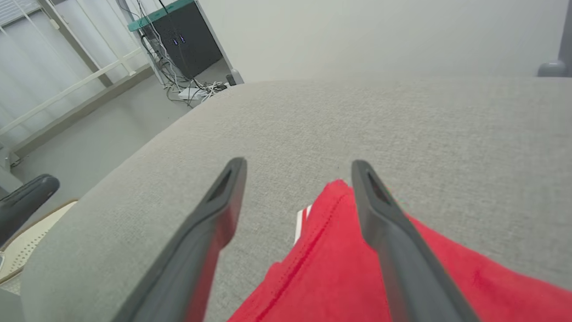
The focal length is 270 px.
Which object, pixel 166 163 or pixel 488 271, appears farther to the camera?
pixel 166 163

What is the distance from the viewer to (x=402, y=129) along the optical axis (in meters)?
0.261

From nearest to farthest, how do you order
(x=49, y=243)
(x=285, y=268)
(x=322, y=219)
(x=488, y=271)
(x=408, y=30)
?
(x=488, y=271) < (x=285, y=268) < (x=322, y=219) < (x=49, y=243) < (x=408, y=30)

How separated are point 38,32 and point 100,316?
312.8cm

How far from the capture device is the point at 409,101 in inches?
11.81

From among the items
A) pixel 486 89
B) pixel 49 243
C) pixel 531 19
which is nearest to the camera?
pixel 486 89

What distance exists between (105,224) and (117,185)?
87 millimetres

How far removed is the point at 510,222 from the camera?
0.156 metres

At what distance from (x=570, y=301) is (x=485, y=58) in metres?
0.544

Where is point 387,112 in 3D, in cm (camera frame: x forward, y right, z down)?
(29.5, 11.5, -5.6)

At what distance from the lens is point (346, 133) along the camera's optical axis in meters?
0.289

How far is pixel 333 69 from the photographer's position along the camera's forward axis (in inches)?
30.23

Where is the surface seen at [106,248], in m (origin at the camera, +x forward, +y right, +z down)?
(0.292, -0.188, 0.092)

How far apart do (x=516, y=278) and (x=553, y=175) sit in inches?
3.51

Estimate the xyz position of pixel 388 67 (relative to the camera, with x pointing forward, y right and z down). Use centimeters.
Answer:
(65.0, 25.7, -23.5)

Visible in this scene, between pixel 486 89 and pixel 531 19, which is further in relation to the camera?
pixel 531 19

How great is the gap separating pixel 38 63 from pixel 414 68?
3068 millimetres

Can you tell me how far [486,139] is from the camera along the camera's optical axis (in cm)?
21.4

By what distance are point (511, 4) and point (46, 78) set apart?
3267 mm

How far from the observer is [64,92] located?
2.541 m

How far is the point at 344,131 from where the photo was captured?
29.2 centimetres

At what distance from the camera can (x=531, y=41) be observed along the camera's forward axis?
438 mm

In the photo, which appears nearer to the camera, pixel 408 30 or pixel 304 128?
pixel 304 128
